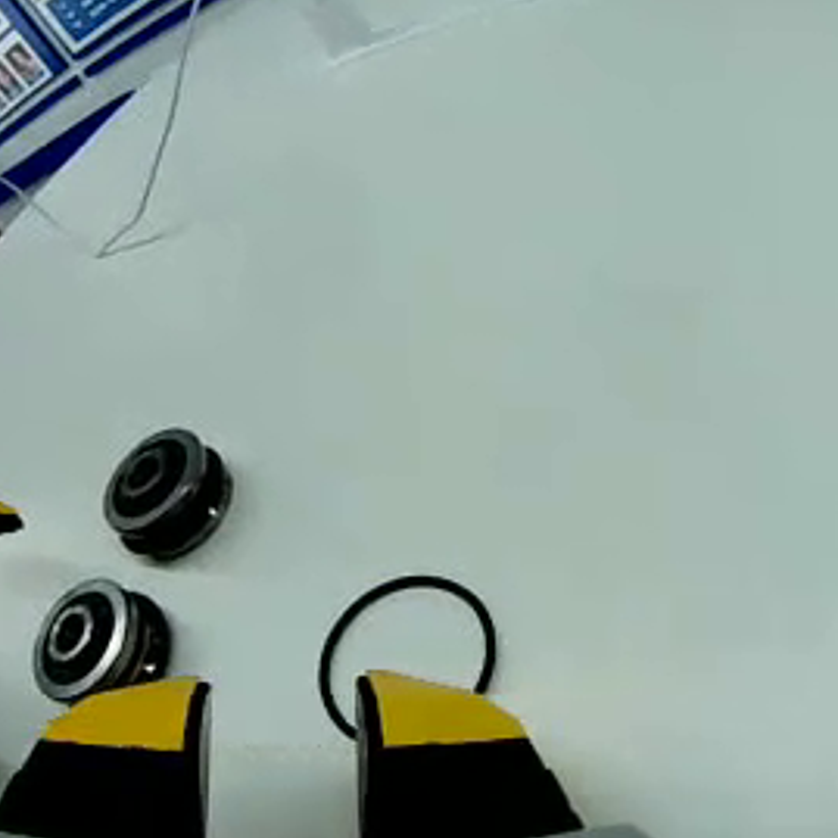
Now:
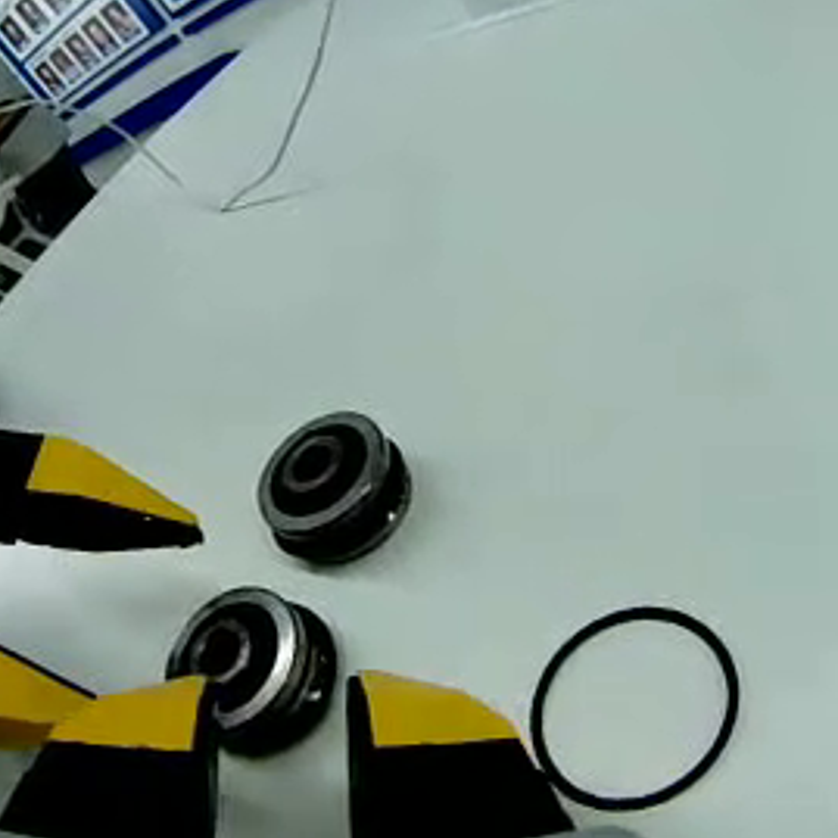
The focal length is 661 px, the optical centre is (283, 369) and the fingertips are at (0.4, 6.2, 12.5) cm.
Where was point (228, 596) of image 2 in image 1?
[79, 588]
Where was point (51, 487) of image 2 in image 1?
out of view
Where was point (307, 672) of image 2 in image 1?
[140, 649]
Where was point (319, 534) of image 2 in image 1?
[148, 531]
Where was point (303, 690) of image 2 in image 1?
[137, 664]
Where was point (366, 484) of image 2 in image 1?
[185, 486]
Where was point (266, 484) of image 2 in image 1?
[110, 493]
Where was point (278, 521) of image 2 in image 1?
[119, 524]
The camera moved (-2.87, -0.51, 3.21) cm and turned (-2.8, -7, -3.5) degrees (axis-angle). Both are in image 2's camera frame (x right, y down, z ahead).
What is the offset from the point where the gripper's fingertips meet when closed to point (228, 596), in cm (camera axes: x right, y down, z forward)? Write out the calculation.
In image 1: (79, 588)
Lens distortion: too large to triangulate
Depth by eye ≈ 16.7 cm
Right of the camera ≈ -1.4 cm
Down from the camera ≈ 6.0 cm
From the fingertips = (right, down, depth) - fingertips = (-1.4, 6.0, 16.7) - (0.4, 6.2, 12.5) = (-1.8, -0.2, 4.2) cm
Between the fingers? no
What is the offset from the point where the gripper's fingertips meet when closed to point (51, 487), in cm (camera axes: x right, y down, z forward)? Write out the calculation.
In image 1: out of view, so can't triangulate
Depth by eye ≈ 15.9 cm
Right of the camera ≈ -5.9 cm
Down from the camera ≈ 3.0 cm
From the fingertips = (right, down, depth) - fingertips = (-5.9, 3.0, 15.9) - (0.4, 6.2, 12.5) = (-6.3, -3.2, 3.4) cm
Between the fingers? no
